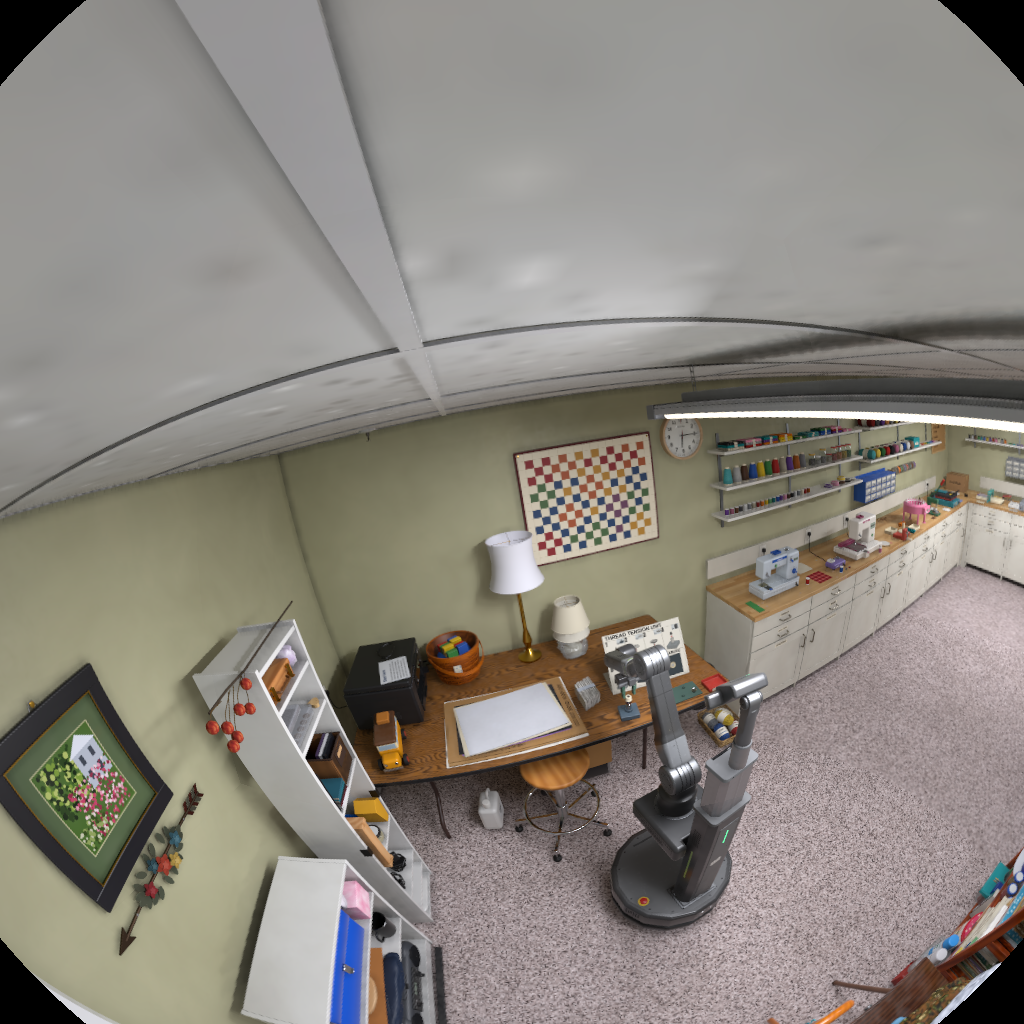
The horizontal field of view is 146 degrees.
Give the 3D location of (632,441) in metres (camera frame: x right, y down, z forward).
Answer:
(0.700, -0.410, 2.240)

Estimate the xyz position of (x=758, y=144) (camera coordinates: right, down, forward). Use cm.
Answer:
(9.2, -13.7, 8.4)

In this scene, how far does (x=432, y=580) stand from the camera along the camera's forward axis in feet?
7.397

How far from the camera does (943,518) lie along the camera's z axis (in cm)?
233.4

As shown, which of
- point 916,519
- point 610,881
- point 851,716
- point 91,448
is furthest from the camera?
point 916,519

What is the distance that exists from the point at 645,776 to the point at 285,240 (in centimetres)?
270.3

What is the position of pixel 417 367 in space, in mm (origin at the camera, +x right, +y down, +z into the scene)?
(-123, -188, 491)

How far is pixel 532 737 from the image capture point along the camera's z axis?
1587mm

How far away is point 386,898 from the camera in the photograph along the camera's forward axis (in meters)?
1.111

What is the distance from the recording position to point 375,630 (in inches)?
89.16

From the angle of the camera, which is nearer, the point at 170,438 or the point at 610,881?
the point at 170,438

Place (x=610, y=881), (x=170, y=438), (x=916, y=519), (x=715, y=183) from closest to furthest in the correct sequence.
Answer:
(x=715, y=183)
(x=170, y=438)
(x=610, y=881)
(x=916, y=519)

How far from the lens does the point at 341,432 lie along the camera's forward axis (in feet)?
5.134

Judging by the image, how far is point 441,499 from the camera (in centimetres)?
217.1

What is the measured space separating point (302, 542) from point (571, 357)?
1983 millimetres

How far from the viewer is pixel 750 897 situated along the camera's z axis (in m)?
0.998

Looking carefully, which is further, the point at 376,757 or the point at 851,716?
the point at 851,716

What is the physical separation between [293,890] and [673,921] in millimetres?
1440

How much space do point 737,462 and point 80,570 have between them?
321.1 cm

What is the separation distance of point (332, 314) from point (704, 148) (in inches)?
9.34

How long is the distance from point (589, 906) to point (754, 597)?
205.0cm

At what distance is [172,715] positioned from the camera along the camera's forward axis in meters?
0.771

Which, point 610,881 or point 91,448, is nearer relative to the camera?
point 91,448
